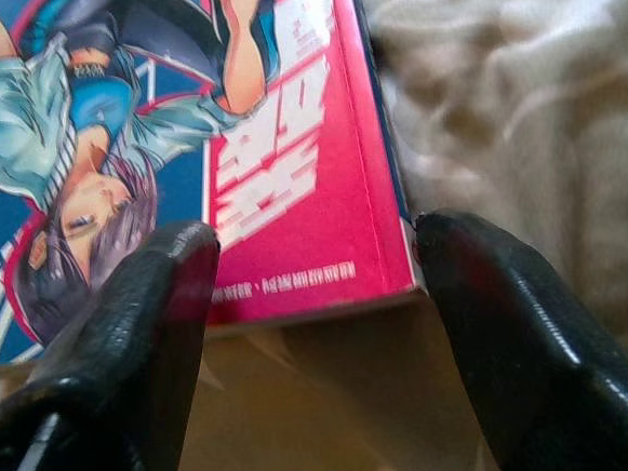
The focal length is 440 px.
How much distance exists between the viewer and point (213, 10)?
0.15 m

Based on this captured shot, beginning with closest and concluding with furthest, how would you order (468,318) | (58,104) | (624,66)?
(468,318) < (624,66) < (58,104)

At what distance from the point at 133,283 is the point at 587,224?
0.10 meters

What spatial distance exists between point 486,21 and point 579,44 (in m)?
0.03

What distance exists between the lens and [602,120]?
0.10 m

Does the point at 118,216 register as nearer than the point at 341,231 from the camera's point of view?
No

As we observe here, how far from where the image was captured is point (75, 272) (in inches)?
5.13

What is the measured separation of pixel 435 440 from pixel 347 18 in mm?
123

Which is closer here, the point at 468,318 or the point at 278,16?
the point at 468,318

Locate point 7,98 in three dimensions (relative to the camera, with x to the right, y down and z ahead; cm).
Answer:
(-11.7, -5.2, 16.6)

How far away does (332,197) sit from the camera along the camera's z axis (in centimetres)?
11.2

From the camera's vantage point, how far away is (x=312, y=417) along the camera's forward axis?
0.392 feet

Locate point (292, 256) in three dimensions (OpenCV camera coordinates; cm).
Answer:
(-0.6, 0.5, 10.8)

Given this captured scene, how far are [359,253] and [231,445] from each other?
2.79 inches

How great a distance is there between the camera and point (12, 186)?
149mm

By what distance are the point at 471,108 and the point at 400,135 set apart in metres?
0.02

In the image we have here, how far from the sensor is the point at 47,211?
14.2cm

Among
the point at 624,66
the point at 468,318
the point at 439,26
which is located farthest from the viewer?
the point at 439,26

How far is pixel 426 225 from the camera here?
4.05 inches

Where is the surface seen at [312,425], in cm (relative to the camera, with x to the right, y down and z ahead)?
(-0.1, 5.3, 12.0)

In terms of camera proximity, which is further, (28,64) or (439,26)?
(28,64)

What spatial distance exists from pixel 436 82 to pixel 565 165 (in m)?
0.04

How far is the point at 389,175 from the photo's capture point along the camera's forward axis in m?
0.11
